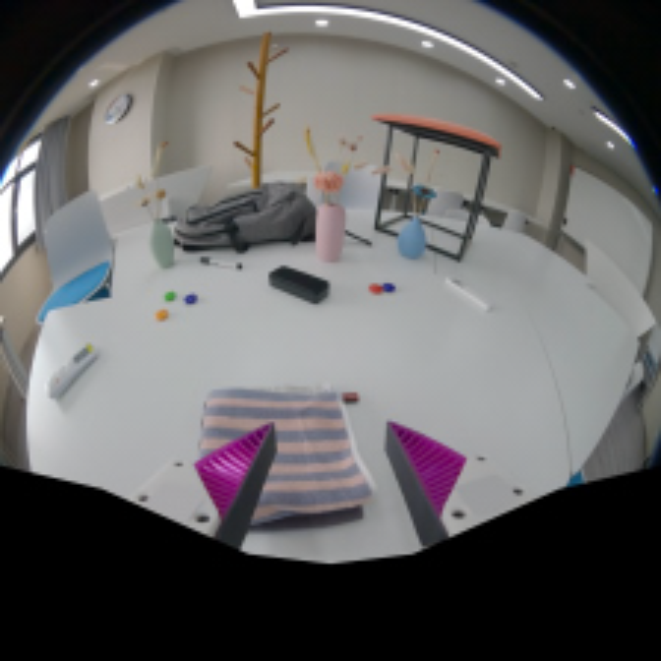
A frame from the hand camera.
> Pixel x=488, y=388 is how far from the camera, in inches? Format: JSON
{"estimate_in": 14.7}
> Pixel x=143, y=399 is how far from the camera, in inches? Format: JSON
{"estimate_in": 12.0}
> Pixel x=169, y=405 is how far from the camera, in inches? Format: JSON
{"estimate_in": 12.1}
